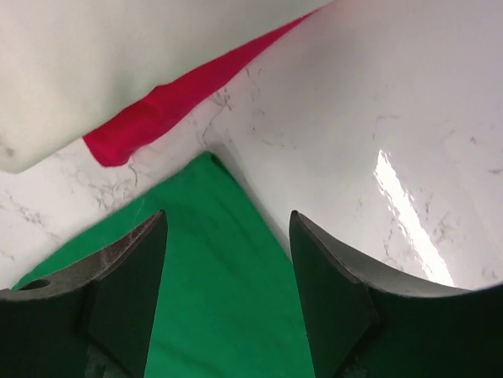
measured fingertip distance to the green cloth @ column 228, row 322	9.4 cm.
